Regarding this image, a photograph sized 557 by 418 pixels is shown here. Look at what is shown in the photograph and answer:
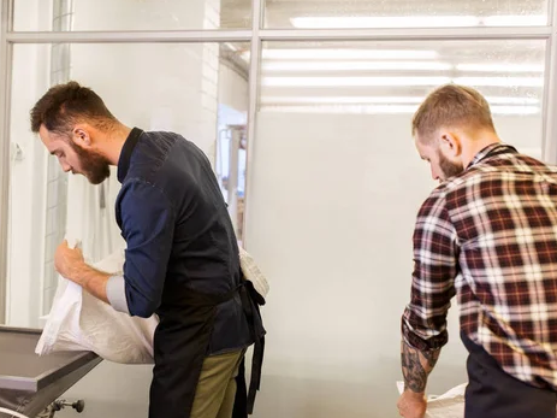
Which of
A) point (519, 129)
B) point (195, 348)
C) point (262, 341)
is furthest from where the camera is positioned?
point (519, 129)

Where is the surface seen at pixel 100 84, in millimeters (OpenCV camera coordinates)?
(-750, -522, 2544)

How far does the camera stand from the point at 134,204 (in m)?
1.46

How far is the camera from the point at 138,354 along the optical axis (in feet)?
5.56

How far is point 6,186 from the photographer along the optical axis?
2.58 metres

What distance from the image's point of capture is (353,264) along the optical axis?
238 centimetres

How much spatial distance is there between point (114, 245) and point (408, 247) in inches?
47.4

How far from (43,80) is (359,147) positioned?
4.53 feet

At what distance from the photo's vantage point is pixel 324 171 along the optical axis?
2.40 m

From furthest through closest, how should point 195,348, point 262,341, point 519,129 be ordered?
1. point 519,129
2. point 262,341
3. point 195,348

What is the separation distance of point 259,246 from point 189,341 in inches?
35.5

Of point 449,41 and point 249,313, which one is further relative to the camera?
point 449,41

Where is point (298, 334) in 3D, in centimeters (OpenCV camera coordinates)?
(8, 50, 243)

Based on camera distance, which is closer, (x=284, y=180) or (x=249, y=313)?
(x=249, y=313)

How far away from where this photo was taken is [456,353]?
234cm

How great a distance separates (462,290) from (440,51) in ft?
4.52

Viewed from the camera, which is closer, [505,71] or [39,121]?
[39,121]

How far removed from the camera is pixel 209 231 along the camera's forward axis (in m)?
1.58

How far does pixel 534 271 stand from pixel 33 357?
4.90ft

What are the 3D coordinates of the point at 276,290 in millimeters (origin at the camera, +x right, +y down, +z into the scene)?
(-10, 326, 2427)

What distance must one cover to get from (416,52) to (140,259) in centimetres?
143

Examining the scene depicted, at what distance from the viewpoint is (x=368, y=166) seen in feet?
7.80

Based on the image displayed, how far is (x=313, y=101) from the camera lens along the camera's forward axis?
241 cm
